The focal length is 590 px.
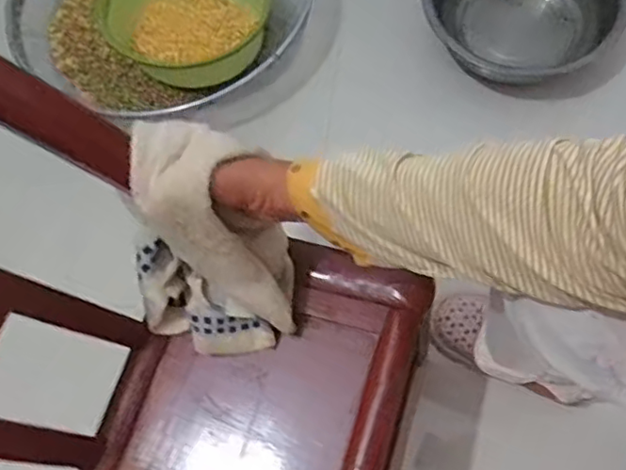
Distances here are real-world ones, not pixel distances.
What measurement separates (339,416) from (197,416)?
0.435ft

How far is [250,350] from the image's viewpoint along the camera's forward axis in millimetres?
584

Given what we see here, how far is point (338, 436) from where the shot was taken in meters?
0.555

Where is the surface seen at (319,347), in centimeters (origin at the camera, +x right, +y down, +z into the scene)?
(0.9, 10.8, 58.0)

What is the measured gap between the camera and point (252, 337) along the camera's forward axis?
1.902ft

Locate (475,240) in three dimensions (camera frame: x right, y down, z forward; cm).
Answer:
(10.9, 0.4, 38.6)

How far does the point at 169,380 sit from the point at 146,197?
0.217 metres

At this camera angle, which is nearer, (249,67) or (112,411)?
(112,411)

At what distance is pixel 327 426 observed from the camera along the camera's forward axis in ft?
1.833

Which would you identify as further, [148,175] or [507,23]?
[507,23]

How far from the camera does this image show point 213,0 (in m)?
1.067

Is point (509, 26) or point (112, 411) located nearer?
point (112, 411)

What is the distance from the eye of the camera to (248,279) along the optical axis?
1.722 ft

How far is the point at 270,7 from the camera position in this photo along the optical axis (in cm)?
102.9

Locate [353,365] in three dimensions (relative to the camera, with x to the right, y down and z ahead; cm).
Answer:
(4.1, 12.6, 57.3)

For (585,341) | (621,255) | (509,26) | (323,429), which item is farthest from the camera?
(509,26)

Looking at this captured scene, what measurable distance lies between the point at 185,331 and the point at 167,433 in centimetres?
9.5

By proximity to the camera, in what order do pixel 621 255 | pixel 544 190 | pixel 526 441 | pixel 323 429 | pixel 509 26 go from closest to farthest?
pixel 621 255, pixel 544 190, pixel 323 429, pixel 526 441, pixel 509 26

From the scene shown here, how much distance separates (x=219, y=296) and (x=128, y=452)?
17.0cm

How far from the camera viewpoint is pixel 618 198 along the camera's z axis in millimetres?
307

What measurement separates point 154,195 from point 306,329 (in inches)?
8.24

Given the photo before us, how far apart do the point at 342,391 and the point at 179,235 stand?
214mm

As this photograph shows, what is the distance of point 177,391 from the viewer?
0.591 metres
